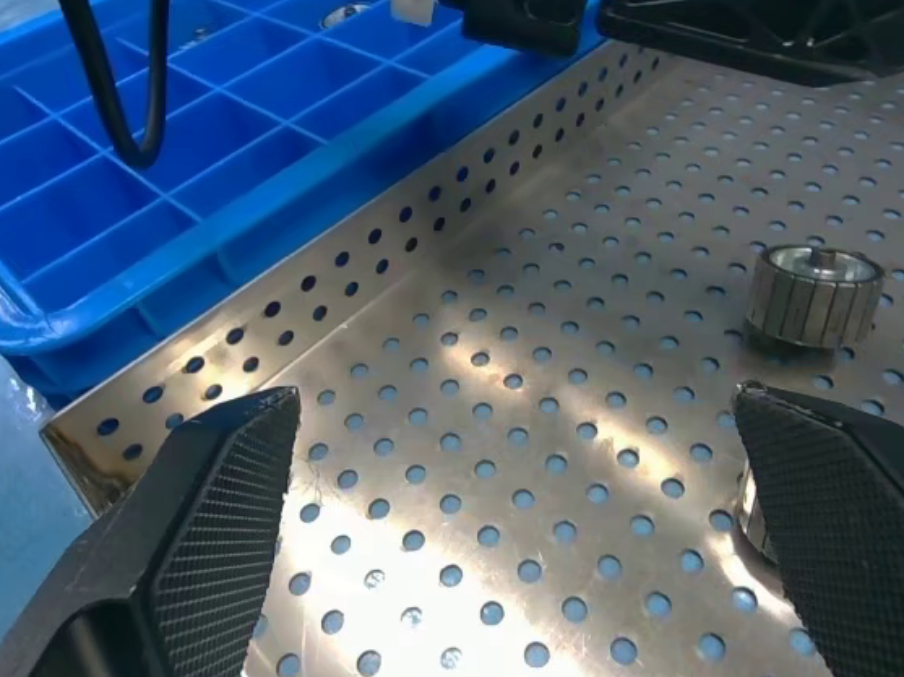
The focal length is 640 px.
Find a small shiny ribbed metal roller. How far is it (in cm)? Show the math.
Position in the image: (813, 294)
Edge pixels: (805, 346), (825, 247)
Apparent span = √((825 - 805)² + (346 - 247)²) = 101 px
Physical span ≈ 3.2 cm
Distance = focal length · physical span / apparent span = 640 · 3.2 / 101 = 20.3 cm
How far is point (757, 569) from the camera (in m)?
0.173
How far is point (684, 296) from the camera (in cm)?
24.1
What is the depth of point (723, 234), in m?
0.262
